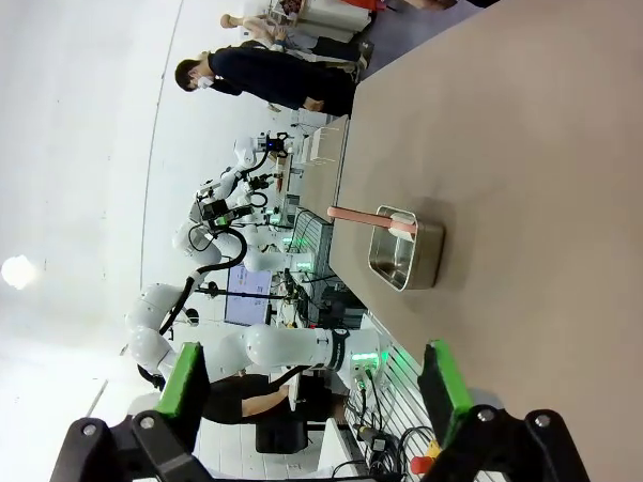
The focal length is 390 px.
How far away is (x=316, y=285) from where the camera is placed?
2.24 m

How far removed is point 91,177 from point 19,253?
1463mm

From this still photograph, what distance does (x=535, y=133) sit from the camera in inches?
16.06

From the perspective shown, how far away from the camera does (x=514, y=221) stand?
437 mm

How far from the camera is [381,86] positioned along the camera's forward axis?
0.95m

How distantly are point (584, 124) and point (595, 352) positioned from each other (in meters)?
0.23

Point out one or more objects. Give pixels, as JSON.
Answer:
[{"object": "pan", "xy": [406, 252]}]

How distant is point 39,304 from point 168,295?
4397 mm

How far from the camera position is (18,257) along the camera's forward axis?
3837 mm

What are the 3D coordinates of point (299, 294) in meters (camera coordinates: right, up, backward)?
(-0.139, -0.331, -2.378)

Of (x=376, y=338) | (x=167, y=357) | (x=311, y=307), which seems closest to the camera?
(x=167, y=357)

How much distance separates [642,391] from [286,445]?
323.5 cm

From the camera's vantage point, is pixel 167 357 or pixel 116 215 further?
pixel 116 215

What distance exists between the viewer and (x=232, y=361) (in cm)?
100.8

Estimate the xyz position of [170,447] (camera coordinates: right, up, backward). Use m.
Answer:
(-0.038, -0.051, -0.082)

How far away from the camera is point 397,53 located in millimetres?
3033

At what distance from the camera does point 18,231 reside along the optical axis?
149.78 inches

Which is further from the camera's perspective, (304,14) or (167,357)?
(304,14)
